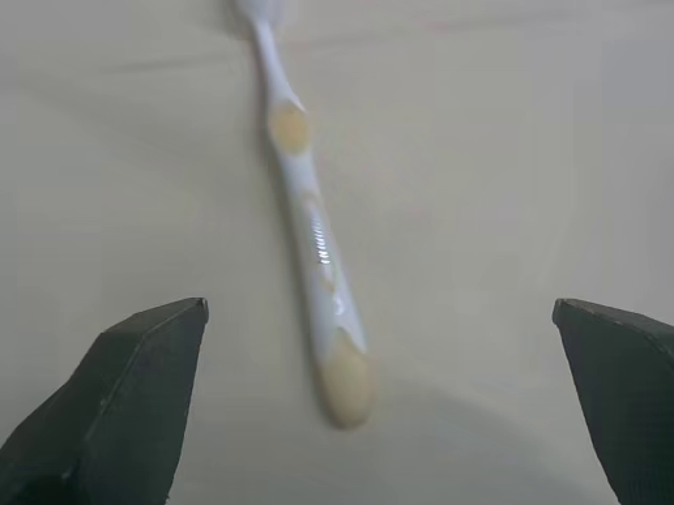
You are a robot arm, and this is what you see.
Of the spot at pixel (387, 410) and the spot at pixel (114, 392), which one is farther from the camera?
a. the spot at pixel (114, 392)
b. the spot at pixel (387, 410)
Answer: b
farther from camera: the spot at pixel (310, 56) than the spot at pixel (260, 269)?
a. No
b. Yes
Answer: b
Which of the two, the spot at pixel (376, 253) or the spot at pixel (191, 342), is further from the camera?
a. the spot at pixel (376, 253)
b. the spot at pixel (191, 342)
Answer: a
what is distance of the toothbrush seen at (306, 218) to the camera
a. 0.054 m
b. 0.030 m
c. 0.097 m
d. 0.175 m
Answer: d
Guess how far the spot at pixel (261, 192) is from the lens.
a. 0.176 m
b. 0.267 m
Answer: a
